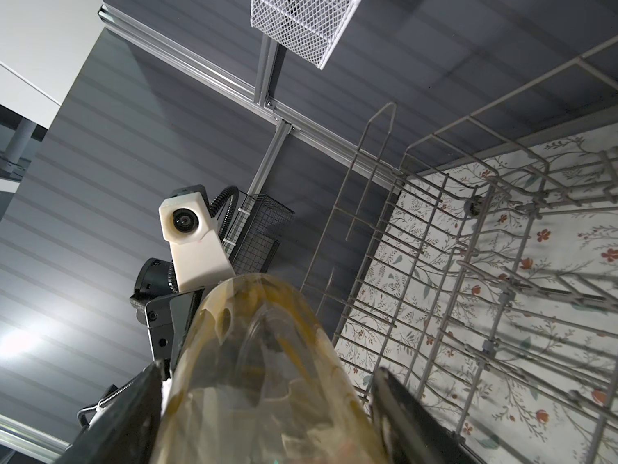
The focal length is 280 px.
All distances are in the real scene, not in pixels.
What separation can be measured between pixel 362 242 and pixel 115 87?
32.11 inches

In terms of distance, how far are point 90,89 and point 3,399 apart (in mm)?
797

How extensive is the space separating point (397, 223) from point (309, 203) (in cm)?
24.4

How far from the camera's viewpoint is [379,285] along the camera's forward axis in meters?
0.70

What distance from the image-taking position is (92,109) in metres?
0.66

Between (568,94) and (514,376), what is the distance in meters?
0.35

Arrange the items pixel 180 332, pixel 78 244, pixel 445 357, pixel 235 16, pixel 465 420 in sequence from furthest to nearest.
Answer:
pixel 78 244, pixel 235 16, pixel 445 357, pixel 465 420, pixel 180 332

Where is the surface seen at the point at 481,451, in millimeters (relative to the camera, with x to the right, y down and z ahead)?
(37, 45, 68)

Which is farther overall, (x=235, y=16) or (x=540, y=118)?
(x=235, y=16)

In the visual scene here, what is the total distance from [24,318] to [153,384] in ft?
2.94

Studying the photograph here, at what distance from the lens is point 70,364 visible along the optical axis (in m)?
0.66

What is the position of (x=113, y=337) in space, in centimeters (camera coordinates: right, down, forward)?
(-53.3, 26.8, 68.6)

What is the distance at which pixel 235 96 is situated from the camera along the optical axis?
2.446 ft

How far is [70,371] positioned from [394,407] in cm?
92.9

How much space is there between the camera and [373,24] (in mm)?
426

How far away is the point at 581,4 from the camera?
321 millimetres

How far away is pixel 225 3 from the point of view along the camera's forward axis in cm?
49.8

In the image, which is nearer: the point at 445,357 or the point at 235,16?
the point at 445,357

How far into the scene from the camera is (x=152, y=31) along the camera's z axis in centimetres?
67.8

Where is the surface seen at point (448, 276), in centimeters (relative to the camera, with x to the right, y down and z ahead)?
(23.6, 7.0, 51.9)

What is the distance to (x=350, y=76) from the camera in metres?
0.56

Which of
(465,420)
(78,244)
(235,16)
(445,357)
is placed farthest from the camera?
(78,244)

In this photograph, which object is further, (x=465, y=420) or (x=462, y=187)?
(x=462, y=187)
